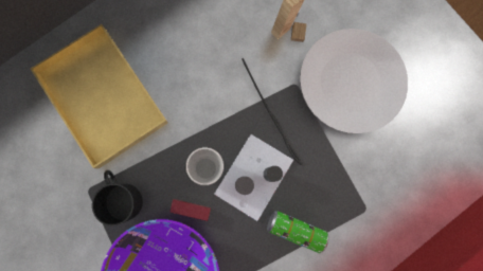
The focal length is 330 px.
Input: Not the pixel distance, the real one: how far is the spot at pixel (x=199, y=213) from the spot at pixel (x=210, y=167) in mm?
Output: 114 millimetres.
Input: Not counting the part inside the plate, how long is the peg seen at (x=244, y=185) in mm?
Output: 23 millimetres.
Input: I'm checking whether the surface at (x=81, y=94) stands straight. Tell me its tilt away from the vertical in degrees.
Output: 90°.
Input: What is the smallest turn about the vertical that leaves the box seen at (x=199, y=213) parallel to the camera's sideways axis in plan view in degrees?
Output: 13°.
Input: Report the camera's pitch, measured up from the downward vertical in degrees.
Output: 10°.
